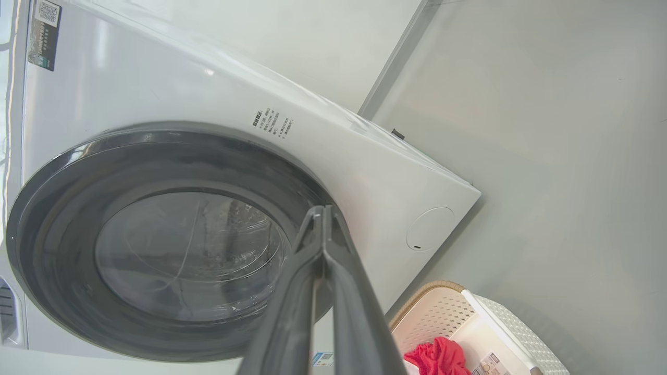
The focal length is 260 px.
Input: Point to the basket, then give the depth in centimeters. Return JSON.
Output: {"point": [442, 312], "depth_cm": 48.3}
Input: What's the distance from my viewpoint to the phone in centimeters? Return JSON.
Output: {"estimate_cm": null}
